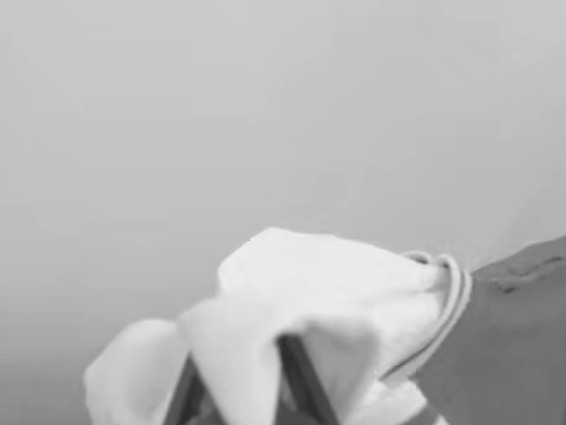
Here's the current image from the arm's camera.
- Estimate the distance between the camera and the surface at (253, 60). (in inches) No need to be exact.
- 19 in
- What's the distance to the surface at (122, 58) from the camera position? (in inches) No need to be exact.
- 17 in
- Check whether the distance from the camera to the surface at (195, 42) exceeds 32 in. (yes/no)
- no
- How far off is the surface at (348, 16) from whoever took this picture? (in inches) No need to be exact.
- 19 in
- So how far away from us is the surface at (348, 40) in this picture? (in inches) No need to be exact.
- 20 in
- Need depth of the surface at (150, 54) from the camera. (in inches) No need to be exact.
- 17 in
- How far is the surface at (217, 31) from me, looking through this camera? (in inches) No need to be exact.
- 18 in
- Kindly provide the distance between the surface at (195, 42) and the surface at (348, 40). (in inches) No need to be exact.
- 5 in
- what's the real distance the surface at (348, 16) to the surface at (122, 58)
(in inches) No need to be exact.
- 7 in
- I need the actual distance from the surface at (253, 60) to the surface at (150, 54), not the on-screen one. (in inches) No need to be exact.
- 3 in
